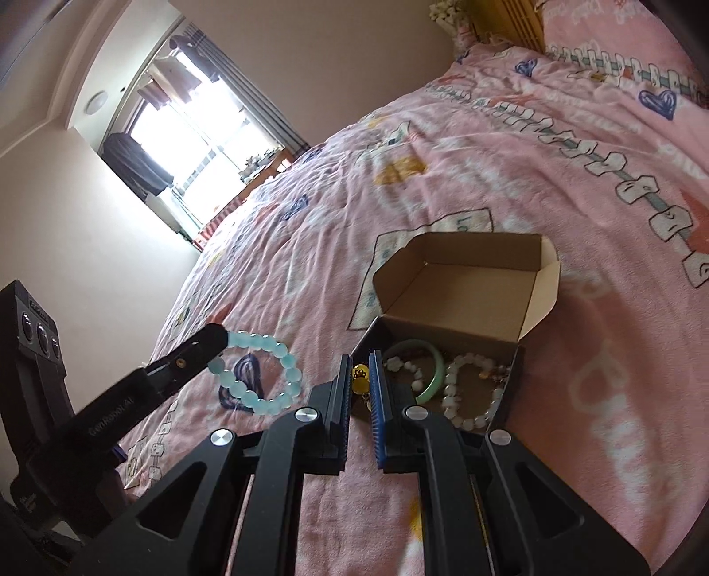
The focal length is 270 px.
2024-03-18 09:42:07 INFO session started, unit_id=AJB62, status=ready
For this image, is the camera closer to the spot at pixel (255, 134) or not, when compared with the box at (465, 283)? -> no
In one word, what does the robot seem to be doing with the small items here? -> Packing
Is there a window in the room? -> Yes, there is one
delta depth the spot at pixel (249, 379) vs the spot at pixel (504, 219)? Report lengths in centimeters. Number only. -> 10.9
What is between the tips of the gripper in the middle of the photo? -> A small gold-coloured piece
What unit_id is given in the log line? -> AJB62
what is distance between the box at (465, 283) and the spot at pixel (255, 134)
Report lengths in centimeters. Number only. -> 277.1
